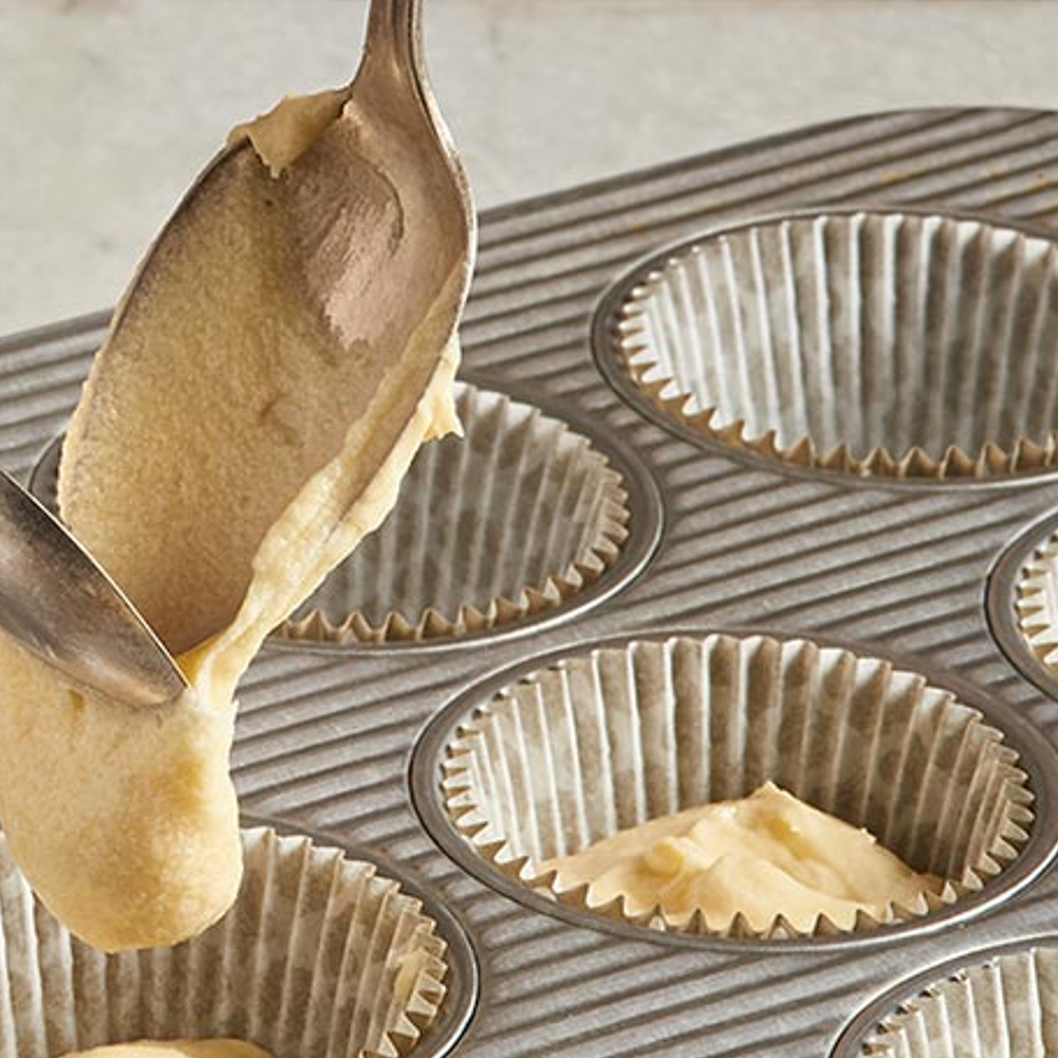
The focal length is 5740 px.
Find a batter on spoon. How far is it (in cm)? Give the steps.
Location: (216, 504)
Endpoints: (73, 929), (342, 96)
Apparent size = sqrt((342 - 73)^2 + (929 - 96)^2) = 875 px
Actual size ≈ 9.3 cm
Depth = focal length * actual size / apparent size = 5740 * 9.3 / 875 = 61.0 cm
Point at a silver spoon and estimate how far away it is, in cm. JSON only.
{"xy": [1, 530], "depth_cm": 58.4}
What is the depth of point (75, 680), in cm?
59.4
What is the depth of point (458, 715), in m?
0.674
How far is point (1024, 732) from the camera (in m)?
0.666
